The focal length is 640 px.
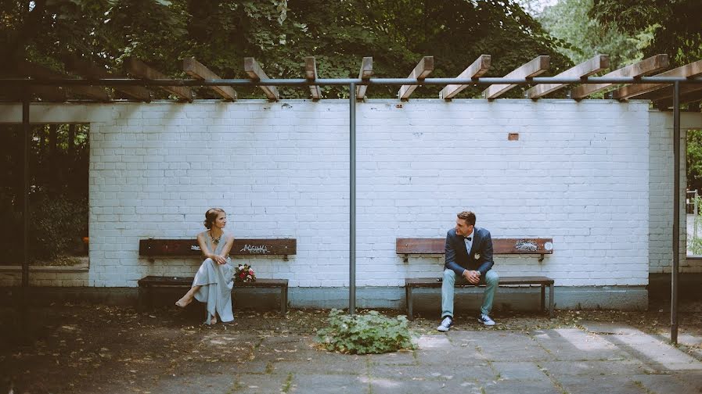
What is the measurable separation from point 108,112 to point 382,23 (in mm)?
6518

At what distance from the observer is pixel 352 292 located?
6133mm

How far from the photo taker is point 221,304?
7290 millimetres

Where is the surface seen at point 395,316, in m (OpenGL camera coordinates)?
(0.53, -1.43, -7.59)

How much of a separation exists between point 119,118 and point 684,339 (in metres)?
6.86

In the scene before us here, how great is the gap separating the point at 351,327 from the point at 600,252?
3.66m

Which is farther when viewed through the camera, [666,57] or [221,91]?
[221,91]

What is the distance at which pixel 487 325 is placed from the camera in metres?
7.10

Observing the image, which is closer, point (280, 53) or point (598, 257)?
point (598, 257)

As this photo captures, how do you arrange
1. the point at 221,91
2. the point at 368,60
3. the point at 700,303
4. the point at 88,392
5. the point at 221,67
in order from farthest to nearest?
the point at 221,67, the point at 700,303, the point at 221,91, the point at 368,60, the point at 88,392

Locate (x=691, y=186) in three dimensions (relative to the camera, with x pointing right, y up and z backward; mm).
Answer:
(9417, 292, -17697)

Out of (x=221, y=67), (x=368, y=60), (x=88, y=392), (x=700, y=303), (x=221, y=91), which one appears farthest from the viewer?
(x=221, y=67)

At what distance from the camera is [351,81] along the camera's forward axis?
595 cm

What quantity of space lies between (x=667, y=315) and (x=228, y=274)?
17.3 ft

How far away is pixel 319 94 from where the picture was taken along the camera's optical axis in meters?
7.54

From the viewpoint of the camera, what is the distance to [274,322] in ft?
23.8

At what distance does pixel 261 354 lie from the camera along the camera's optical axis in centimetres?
588

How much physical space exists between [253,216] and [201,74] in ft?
8.29

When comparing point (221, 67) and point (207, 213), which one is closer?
point (207, 213)

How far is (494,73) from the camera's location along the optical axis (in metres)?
11.0

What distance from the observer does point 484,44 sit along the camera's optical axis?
36.8 ft

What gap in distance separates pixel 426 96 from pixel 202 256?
5135 mm

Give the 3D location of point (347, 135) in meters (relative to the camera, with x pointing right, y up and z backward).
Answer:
(-0.05, 0.75, -7.86)
